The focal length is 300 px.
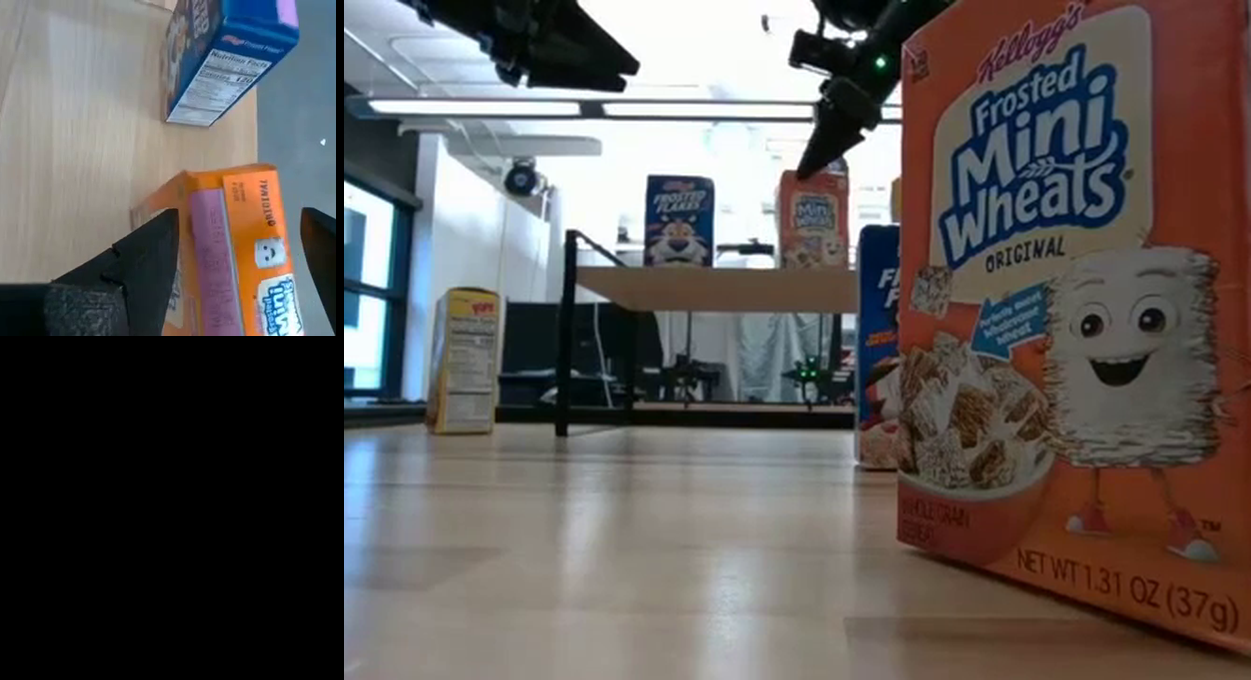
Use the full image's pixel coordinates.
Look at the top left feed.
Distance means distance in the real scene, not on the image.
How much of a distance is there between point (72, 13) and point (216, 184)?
210mm

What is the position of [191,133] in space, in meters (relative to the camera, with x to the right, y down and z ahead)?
(0.020, -0.028, 0.247)

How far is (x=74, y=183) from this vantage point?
21.6cm

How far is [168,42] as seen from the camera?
0.757ft

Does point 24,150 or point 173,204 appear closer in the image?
point 173,204

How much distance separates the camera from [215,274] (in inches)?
3.90

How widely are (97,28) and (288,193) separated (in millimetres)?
1391

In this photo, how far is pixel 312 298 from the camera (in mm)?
1338

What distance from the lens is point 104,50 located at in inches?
9.69

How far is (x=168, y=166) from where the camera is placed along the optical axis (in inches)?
9.27

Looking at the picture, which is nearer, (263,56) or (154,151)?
(263,56)

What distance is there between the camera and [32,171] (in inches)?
8.32

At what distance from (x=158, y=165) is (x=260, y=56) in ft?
0.370

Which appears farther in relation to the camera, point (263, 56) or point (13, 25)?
point (13, 25)

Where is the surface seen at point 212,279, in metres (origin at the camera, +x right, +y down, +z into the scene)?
(0.015, 0.037, 0.099)

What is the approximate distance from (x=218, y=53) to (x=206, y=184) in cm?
8.2

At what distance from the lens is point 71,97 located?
230 millimetres
